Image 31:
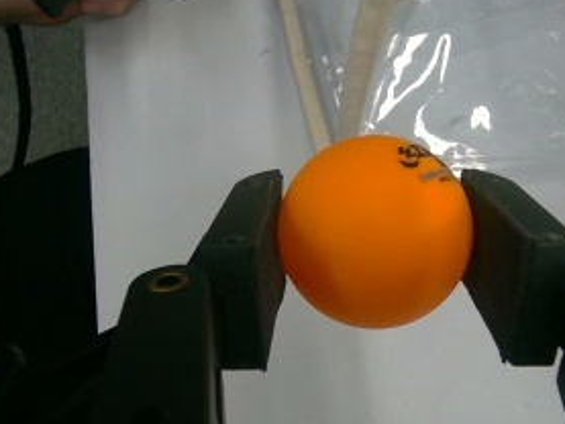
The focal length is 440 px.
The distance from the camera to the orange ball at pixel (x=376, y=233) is 8.7 centimeters.
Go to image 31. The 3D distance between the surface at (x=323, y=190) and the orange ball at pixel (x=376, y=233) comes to 1.5 centimeters.
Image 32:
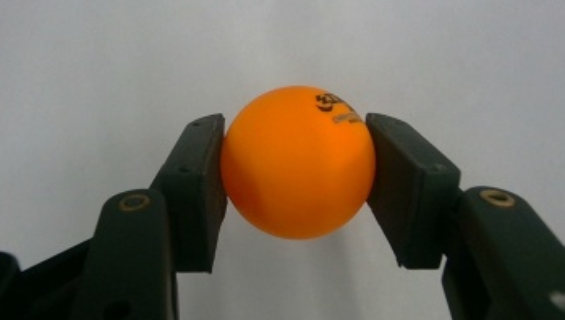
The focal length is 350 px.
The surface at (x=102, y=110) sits 15.8 centimeters from the camera.
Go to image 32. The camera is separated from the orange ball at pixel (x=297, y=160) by 9.0 centimeters.
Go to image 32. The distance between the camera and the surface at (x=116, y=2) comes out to 16.3 centimeters.
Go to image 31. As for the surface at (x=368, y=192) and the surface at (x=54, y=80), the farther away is the surface at (x=54, y=80).
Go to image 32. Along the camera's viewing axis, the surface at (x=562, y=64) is 15.0 centimeters out.
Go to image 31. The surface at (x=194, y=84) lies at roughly 31.7 centimeters from the camera.
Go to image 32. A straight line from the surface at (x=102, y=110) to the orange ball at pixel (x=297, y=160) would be 11.3 centimeters long.
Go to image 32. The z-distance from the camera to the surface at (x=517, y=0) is 15.4 centimeters.
